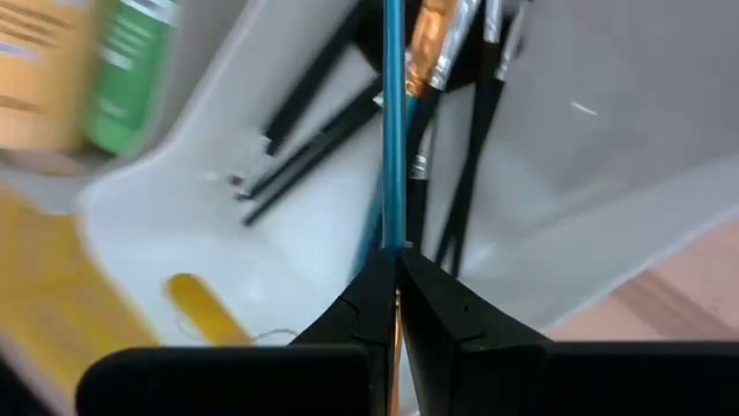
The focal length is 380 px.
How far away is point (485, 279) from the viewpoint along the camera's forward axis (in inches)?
6.97

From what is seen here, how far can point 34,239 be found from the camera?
227 mm

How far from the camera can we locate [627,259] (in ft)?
0.51

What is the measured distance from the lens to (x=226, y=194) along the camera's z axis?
203 mm

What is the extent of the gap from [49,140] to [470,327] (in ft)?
0.64

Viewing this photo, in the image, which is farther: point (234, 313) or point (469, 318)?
point (234, 313)

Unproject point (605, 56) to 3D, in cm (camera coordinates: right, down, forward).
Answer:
(9.0, -5.8, 14.2)

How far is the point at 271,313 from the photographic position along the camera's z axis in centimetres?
19.1

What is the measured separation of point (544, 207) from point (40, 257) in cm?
29.7

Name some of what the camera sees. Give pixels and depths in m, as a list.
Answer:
- teal-handled brush (393, 127): 0.109 m

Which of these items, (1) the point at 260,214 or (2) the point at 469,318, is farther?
(1) the point at 260,214

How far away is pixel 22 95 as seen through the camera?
0.15 m

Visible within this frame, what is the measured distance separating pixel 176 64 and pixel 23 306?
0.21 meters

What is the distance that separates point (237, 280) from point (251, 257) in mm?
18

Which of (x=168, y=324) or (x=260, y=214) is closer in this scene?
(x=168, y=324)

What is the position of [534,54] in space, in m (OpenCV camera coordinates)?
(0.066, -0.061, 0.149)

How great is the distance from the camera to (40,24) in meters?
0.14

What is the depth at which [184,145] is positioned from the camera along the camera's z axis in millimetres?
161
